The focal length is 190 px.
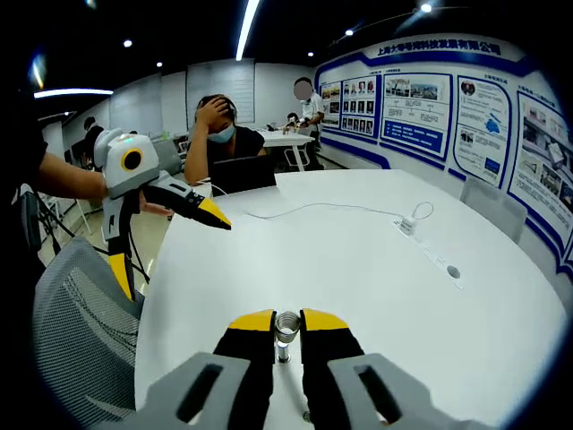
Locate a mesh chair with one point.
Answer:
(80, 304)

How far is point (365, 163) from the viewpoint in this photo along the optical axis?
295.6 cm

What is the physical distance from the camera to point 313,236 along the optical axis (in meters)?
0.406

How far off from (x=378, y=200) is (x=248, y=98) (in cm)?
449.5

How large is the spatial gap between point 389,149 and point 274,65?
11.612 feet

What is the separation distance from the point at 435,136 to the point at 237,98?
413.0cm

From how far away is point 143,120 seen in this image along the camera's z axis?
10.029ft

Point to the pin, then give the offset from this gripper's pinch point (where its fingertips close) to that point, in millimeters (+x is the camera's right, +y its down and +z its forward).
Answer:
(283, 351), offset (-11, 69, 33)

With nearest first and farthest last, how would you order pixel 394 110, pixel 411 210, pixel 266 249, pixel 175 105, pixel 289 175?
1. pixel 266 249
2. pixel 411 210
3. pixel 289 175
4. pixel 394 110
5. pixel 175 105

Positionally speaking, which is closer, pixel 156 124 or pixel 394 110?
pixel 394 110

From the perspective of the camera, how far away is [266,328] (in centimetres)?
8.1

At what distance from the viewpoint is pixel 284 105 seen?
4071 millimetres

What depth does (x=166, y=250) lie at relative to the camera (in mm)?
350

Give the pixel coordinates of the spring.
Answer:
[287, 325]

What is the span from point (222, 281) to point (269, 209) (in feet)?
0.876

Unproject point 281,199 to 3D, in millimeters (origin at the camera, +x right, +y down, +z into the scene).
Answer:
(-25, -69, 567)

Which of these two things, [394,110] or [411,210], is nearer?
[411,210]

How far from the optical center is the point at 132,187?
170 millimetres

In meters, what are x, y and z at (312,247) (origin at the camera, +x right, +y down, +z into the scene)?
(0.044, 0.051, 0.371)

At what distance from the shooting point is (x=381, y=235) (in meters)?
0.408
